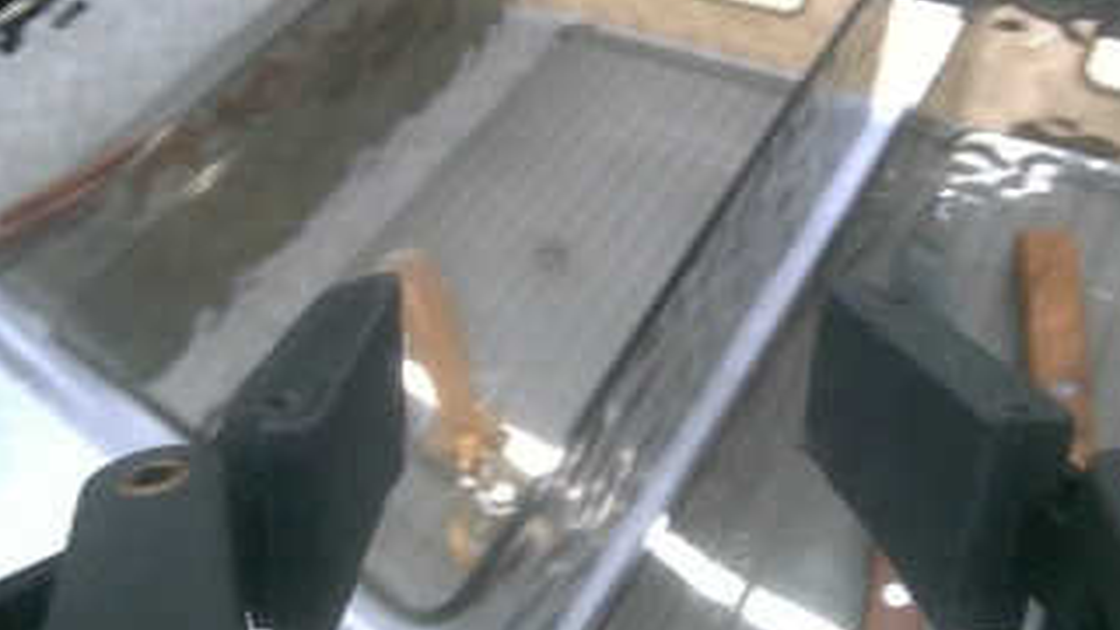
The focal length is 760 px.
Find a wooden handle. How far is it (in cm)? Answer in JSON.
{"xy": [1048, 246], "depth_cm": 25.1}
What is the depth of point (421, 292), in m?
0.272
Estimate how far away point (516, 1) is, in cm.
34.3
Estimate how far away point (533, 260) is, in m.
0.293
